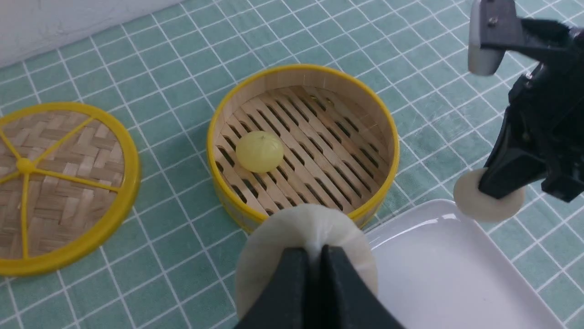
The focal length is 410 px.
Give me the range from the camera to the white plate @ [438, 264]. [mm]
476 mm
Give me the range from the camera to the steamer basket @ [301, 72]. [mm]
537 mm
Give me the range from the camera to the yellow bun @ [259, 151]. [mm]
474 mm
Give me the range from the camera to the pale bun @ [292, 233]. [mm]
119 mm
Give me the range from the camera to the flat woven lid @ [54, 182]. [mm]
476 mm
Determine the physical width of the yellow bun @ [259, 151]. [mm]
57 mm
